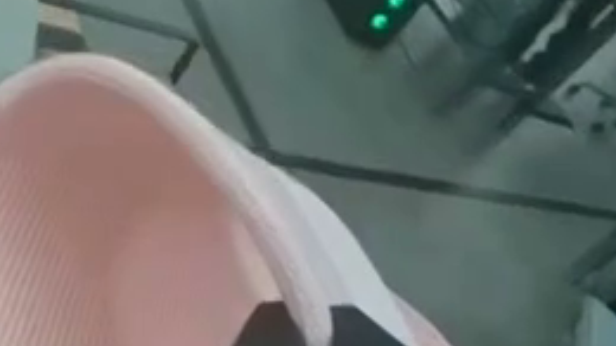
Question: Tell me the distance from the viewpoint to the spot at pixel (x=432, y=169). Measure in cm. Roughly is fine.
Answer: 315 centimeters

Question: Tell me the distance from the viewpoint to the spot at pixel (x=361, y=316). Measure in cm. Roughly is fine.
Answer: 10 centimeters

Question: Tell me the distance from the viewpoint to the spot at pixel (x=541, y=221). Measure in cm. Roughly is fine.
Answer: 348 centimeters

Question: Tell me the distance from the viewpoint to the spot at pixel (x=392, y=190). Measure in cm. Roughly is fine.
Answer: 286 centimeters

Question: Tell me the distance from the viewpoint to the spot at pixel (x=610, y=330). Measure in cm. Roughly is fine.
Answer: 128 centimeters

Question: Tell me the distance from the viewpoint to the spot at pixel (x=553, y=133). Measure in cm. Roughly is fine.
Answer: 433 centimeters

